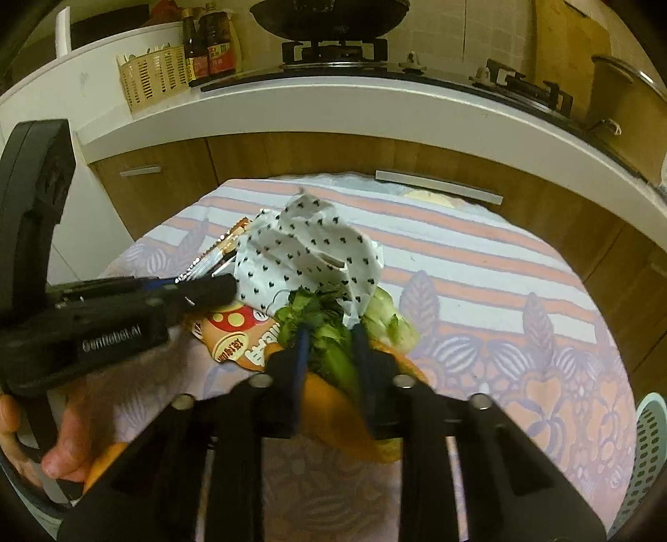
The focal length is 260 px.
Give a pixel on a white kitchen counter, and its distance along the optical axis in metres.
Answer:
(375, 109), 0.197 metres

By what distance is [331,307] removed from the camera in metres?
0.131

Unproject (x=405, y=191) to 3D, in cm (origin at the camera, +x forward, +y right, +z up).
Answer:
(24.3, 7.4, 8.1)

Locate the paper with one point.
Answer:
(309, 259)

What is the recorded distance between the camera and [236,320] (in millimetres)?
147

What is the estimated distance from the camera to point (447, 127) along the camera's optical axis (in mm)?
190

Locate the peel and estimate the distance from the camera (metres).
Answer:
(334,409), 0.102 metres

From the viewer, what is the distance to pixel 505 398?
0.118 m

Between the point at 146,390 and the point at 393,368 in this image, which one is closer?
the point at 393,368

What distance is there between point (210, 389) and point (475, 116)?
0.292 meters

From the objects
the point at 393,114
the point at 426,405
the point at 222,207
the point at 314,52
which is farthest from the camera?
the point at 314,52

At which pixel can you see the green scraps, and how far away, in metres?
(329, 338), 0.116 metres

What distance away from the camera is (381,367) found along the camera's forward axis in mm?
88

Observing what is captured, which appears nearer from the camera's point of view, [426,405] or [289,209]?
[426,405]

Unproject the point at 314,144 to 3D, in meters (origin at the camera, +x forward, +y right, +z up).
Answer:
(0.252, -0.019, 0.136)

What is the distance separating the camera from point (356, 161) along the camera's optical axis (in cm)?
25.5

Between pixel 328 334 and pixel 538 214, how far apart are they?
285mm

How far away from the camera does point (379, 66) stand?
0.342 metres

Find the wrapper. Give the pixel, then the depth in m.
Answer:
[238,338], 0.141 m

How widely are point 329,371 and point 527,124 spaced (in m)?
0.258

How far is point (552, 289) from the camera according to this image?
160 mm

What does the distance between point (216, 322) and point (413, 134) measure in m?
0.224

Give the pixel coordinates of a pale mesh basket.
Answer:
[650, 450]
